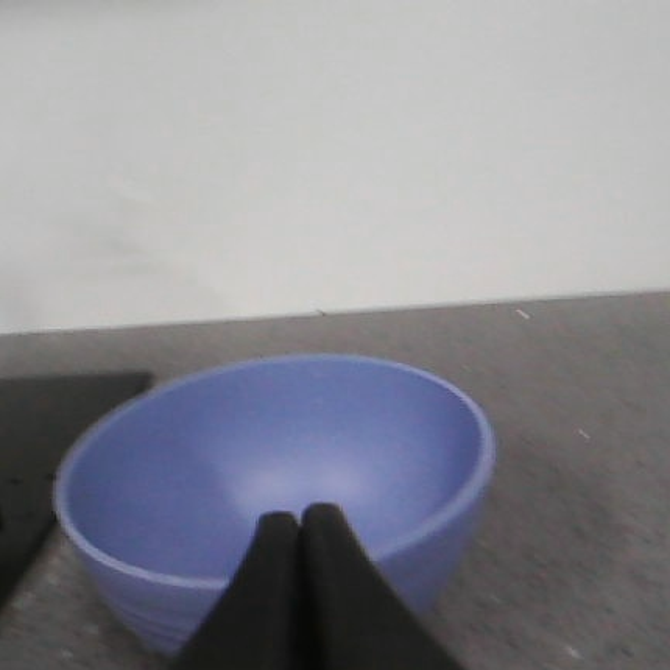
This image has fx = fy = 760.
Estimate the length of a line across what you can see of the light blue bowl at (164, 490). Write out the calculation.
Physical span: about 13.6 cm
Opposite edges: (63, 530), (492, 460)
Apparent span = sqrt((492 - 63)^2 + (530 - 460)^2) = 435 px
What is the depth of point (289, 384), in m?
0.339
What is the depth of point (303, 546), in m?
0.099
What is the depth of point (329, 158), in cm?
55.4
